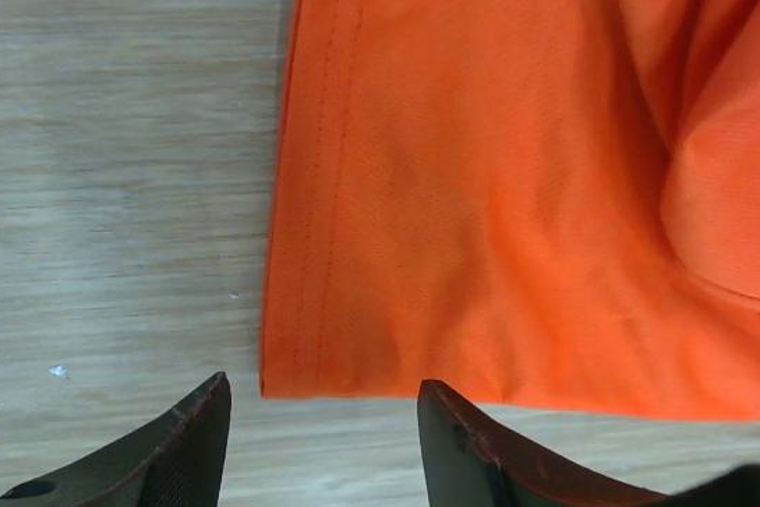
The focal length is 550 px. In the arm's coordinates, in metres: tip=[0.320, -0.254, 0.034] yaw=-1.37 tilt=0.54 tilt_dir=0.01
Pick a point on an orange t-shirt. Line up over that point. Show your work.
Orange t-shirt: pixel (529, 194)
Where the gripper would land: (321, 362)
Offset right in the picture ~ 0.060 m
Offset up in the picture ~ 0.050 m
Picture right, in the arm's axes = (cos(yaw), sin(yaw)) = (cos(-1.37), sin(-1.37)) = (0.199, -0.980)
Picture up, in the arm's axes = (-sin(yaw), cos(yaw)) = (0.980, 0.199)
Move = offset right * picture right + offset up * picture up = 0.060 * (0.199, -0.980) + 0.050 * (0.980, 0.199) = (0.061, -0.049) m
Goal = tip + move = (0.320, -0.254) + (0.061, -0.049) = (0.381, -0.303) m
Distance to move = sqrt(0.061**2 + (-0.049)**2) = 0.078 m
Lined up already (within 0.02 m)? 0.078 >= 0.02, so no
